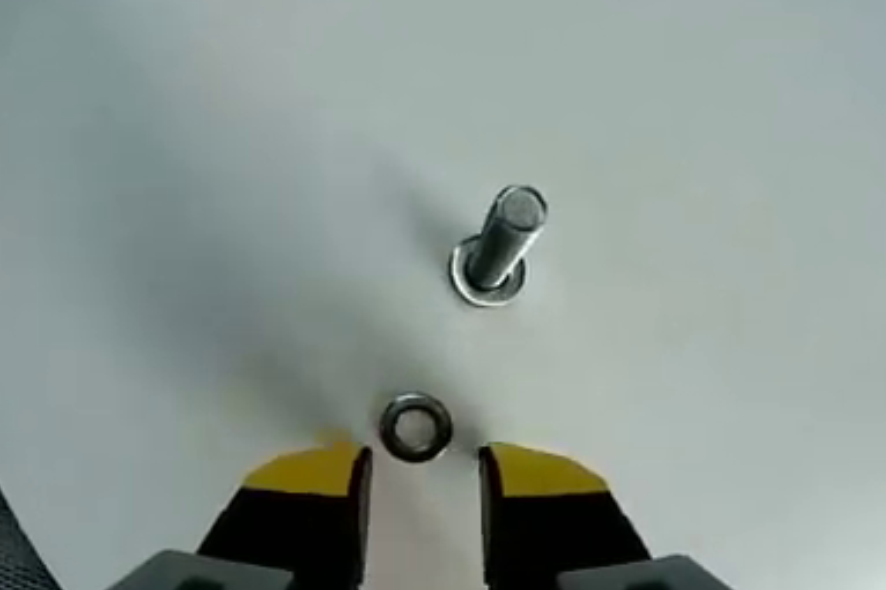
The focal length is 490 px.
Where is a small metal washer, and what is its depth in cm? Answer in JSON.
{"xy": [412, 401], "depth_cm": 12.7}
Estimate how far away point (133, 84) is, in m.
0.163
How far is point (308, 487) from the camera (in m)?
0.084
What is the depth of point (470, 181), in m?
0.145
